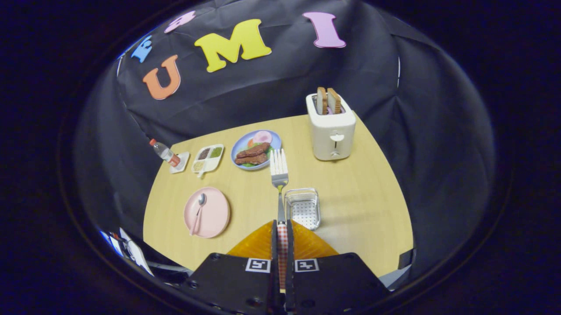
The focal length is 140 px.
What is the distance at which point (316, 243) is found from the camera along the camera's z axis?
0.08 metres

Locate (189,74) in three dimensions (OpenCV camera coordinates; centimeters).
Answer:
(-52.4, -54.4, 49.0)

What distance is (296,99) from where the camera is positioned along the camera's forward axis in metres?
0.69

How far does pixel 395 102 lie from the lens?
546mm

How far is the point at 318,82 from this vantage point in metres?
0.60

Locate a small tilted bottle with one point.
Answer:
(164, 152)

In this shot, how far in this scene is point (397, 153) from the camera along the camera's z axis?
0.67m

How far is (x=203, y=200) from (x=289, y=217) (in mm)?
315

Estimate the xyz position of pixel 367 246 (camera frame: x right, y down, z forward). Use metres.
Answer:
(0.202, 0.243, 0.230)

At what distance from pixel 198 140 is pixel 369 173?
2.810 feet

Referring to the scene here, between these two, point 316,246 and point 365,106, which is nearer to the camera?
point 316,246

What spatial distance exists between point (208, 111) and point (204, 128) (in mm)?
147

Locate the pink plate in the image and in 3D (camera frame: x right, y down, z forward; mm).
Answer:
(214, 217), at (-227, 212, 380)

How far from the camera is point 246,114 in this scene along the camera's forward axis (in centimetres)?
74.8

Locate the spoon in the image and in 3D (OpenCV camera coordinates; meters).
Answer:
[197, 212], at (-0.307, 0.213, 0.393)

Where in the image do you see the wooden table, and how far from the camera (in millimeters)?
(364, 206), 311 millimeters

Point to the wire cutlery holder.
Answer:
(303, 208)

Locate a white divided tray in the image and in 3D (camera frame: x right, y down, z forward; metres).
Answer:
(208, 158), at (-0.335, -0.010, 0.562)

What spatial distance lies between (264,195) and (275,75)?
2.032 ft

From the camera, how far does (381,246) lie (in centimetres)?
21.5

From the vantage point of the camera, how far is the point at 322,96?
1.153 ft

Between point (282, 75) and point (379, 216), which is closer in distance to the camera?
point (379, 216)

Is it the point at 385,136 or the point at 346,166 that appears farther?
the point at 385,136
